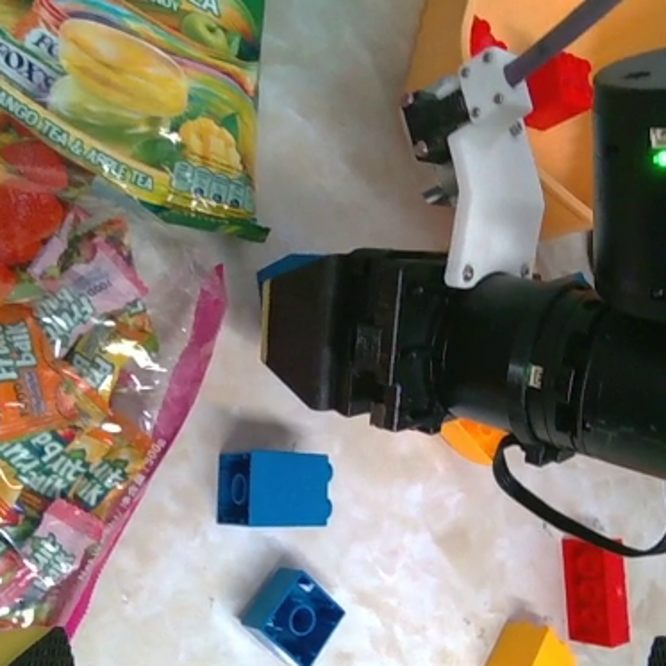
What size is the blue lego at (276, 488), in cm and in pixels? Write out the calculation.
Real size ≈ 4.8 cm
Opposite edges: (218, 488), (327, 488)
Size in pixels = 327 − 218 = 109 px
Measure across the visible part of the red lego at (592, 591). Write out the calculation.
Real size ≈ 3.5 cm
Opposite edges: (567, 594), (626, 589)
Size in pixels = √((626 − 567)² + (594 − 589)²) = 59 px
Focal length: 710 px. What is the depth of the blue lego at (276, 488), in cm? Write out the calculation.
Depth = focal length × real size ÷ size in pixels = 710 × 4.8 ÷ 109 = 31.3 cm
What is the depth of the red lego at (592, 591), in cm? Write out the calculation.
Depth = focal length × real size ÷ size in pixels = 710 × 3.5 ÷ 59 = 42.1 cm
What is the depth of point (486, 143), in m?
0.232
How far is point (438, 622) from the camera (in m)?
0.381
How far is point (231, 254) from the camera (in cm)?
32.9
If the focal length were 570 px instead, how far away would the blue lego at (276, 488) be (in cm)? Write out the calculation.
Depth = focal length × real size ÷ size in pixels = 570 × 4.8 ÷ 109 = 25.1 cm
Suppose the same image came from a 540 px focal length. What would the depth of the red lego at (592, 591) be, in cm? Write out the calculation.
Depth = focal length × real size ÷ size in pixels = 540 × 3.5 ÷ 59 = 32.0 cm
